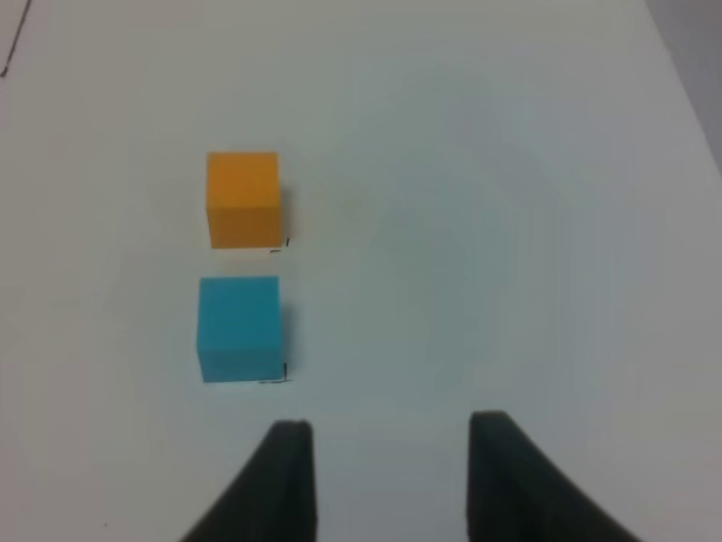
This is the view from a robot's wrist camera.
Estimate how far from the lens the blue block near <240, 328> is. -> 35.4 cm
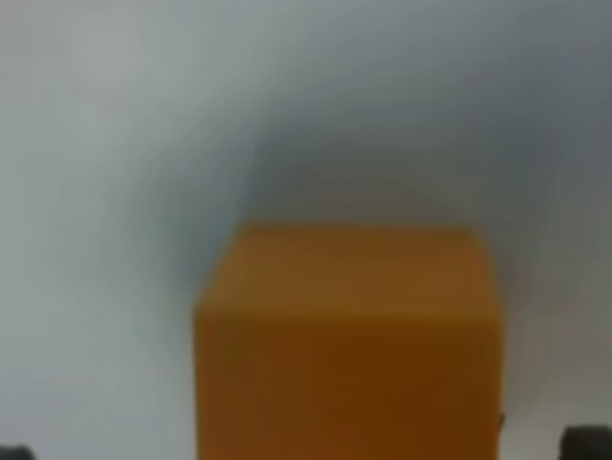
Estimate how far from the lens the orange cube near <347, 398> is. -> 11.8 cm
